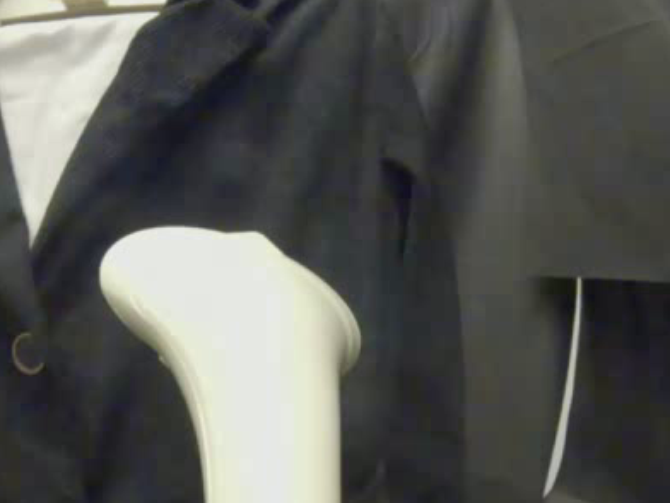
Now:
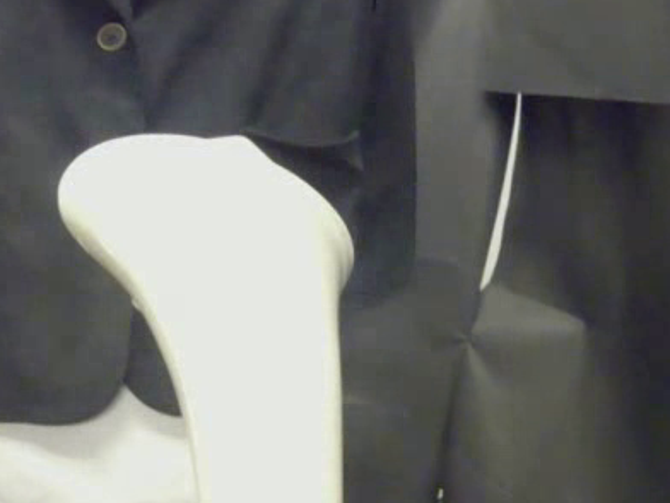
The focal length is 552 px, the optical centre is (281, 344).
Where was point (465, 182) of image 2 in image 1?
[521, 389]
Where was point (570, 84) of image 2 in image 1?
[636, 263]
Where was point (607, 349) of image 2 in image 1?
out of view
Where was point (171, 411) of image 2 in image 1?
out of view
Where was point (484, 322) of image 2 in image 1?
out of view
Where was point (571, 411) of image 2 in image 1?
out of view
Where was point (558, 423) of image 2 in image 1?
out of view
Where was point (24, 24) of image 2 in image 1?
out of view
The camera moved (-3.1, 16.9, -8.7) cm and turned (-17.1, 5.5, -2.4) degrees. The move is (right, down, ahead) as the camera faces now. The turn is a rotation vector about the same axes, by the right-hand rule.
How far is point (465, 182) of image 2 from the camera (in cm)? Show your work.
Match in image 1: (521, 389)
Lens distortion: too large to triangulate
Estimated depth ≈ 88.9 cm
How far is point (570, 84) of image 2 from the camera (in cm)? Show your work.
Match in image 1: (636, 263)
Lens distortion: too large to triangulate
Estimated depth ≈ 61.0 cm
